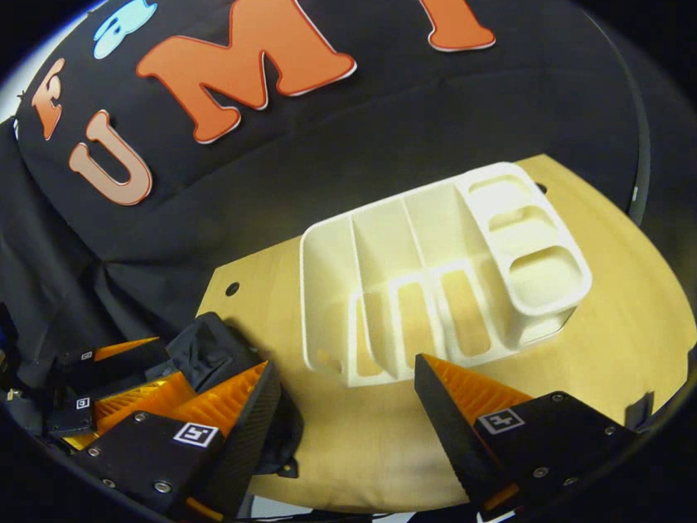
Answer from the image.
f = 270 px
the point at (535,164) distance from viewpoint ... 20.2in.
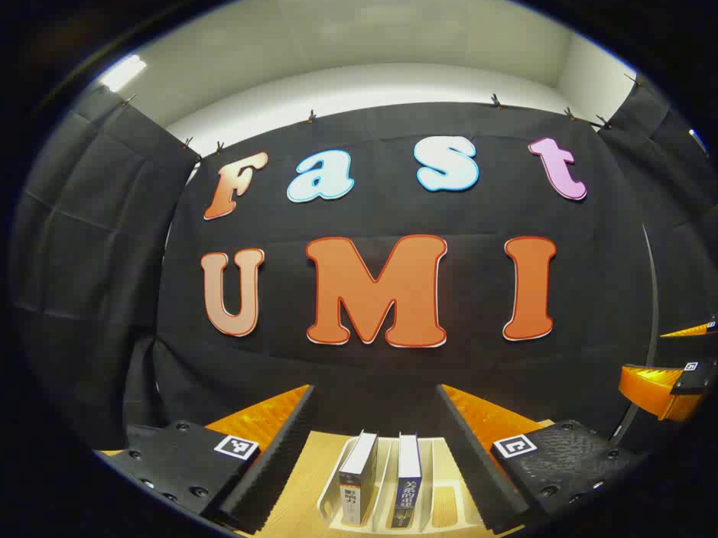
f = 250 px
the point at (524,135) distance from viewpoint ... 22.8in.
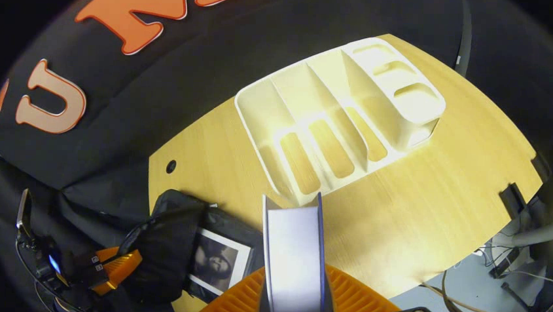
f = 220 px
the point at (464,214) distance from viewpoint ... 10.7in.
